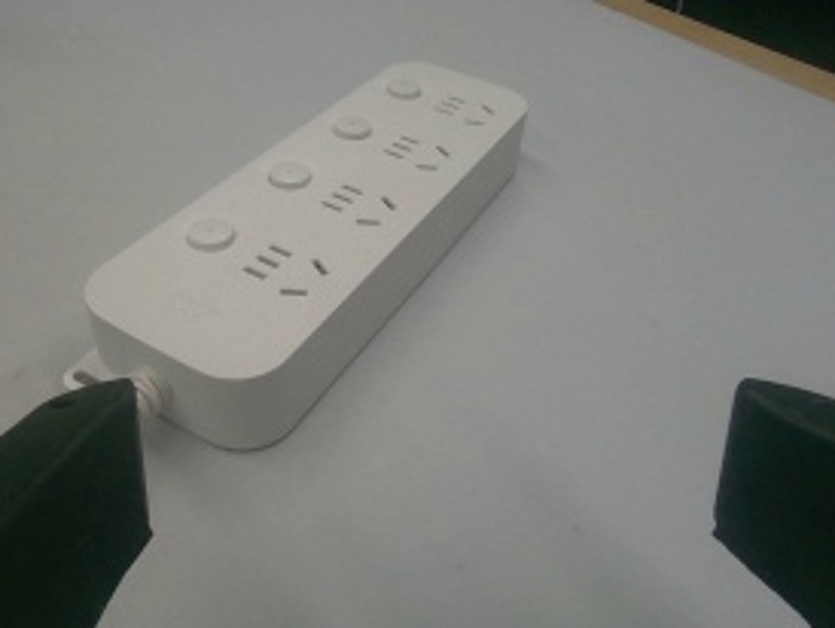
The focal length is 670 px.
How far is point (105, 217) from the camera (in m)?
0.261
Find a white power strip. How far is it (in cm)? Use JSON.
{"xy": [245, 297], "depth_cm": 19.0}
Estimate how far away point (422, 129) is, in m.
0.263
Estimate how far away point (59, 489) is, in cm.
7.0
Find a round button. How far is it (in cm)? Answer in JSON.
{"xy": [211, 236], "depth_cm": 20.5}
